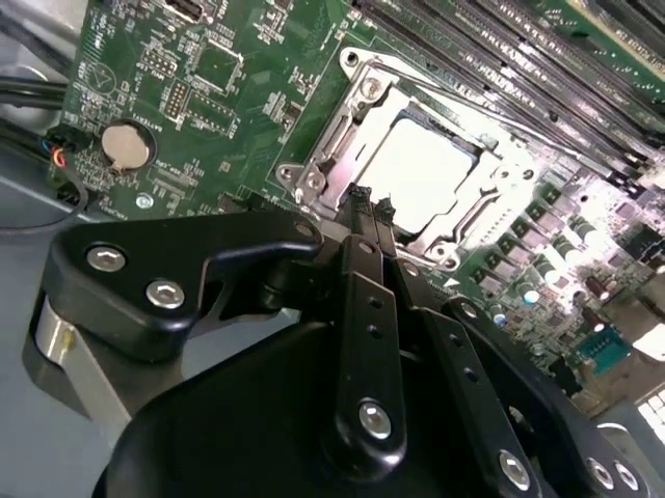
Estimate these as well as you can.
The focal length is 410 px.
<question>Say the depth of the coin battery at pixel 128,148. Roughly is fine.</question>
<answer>Approx. 0.18 m</answer>
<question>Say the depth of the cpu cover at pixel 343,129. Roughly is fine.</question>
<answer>Approx. 0.17 m</answer>
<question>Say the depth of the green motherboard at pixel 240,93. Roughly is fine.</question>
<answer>Approx. 0.17 m</answer>
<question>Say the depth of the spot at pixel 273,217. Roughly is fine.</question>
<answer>Approx. 0.11 m</answer>
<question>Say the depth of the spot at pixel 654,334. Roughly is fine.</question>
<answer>Approx. 0.20 m</answer>
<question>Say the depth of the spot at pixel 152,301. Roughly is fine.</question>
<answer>Approx. 0.07 m</answer>
